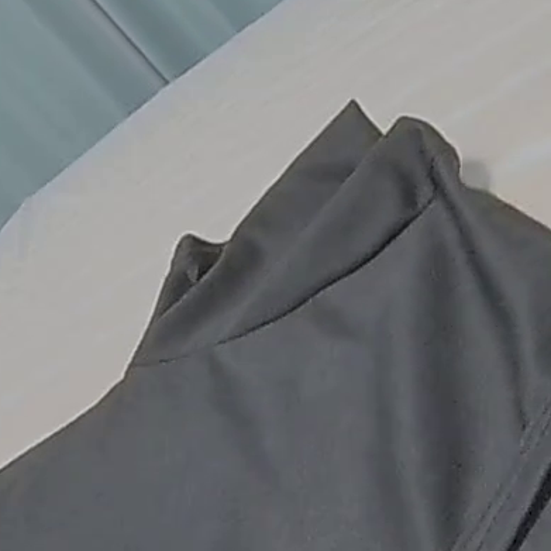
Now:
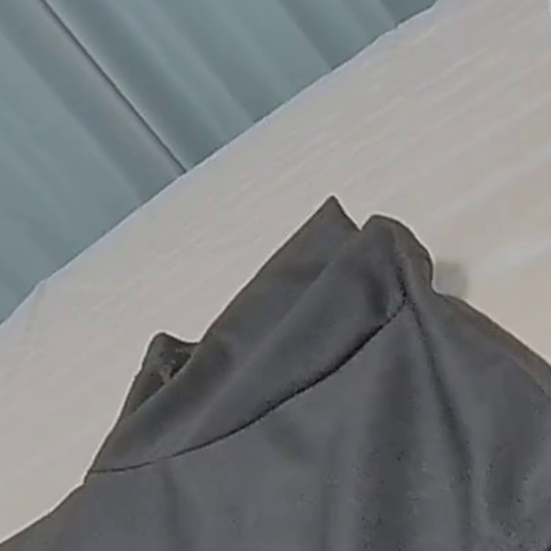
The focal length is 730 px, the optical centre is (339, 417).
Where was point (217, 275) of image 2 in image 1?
[233, 178]
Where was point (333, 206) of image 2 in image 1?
[354, 109]
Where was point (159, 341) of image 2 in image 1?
[186, 243]
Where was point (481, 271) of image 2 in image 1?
[503, 167]
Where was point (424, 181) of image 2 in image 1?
[438, 83]
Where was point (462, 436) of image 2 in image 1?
[505, 306]
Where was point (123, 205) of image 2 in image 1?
[106, 119]
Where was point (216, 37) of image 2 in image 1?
out of view
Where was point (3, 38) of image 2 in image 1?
out of view
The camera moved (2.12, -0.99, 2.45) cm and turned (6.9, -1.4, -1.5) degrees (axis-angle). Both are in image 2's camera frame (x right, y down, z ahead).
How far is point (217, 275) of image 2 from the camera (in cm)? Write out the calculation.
Same point in image 1: (233, 178)
Lens distortion: too large to triangulate
Estimated depth ≈ 49.8 cm
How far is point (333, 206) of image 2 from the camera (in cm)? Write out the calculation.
Same point in image 1: (354, 109)
Lens distortion: too large to triangulate
Estimated depth ≈ 32.1 cm
